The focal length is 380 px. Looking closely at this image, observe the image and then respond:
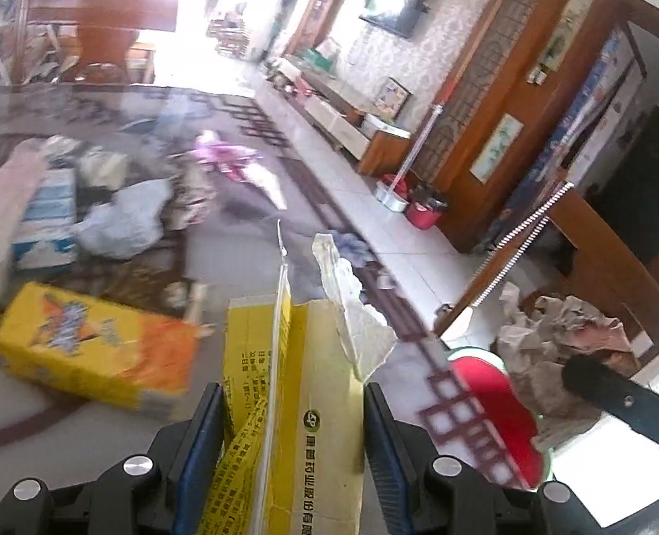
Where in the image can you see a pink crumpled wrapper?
[224, 158]

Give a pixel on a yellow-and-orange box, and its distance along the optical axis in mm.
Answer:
(94, 354), 192 mm

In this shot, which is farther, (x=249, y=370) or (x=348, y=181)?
(x=348, y=181)

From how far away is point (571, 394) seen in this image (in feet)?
0.514

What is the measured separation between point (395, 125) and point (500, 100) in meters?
0.844

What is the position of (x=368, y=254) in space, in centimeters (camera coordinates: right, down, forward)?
(4.8, -1.6, 46.8)

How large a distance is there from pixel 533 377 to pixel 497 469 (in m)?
0.194

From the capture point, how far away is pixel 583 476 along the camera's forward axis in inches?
48.14

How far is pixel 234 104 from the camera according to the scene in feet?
2.284

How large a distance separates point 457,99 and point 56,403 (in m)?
2.689

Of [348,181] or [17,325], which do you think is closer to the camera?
[17,325]

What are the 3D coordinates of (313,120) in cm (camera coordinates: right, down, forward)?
(-11.7, -127.1, 314.5)

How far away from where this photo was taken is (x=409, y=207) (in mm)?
2441

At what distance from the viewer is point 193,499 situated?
0.069 meters

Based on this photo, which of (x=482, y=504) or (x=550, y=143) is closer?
(x=482, y=504)

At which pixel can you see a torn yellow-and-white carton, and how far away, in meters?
(293, 442), 0.091 meters

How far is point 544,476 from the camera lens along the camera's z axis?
40.9 cm

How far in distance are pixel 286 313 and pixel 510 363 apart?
0.396ft

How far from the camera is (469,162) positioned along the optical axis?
93.85 inches

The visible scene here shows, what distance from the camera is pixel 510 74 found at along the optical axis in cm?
199.2
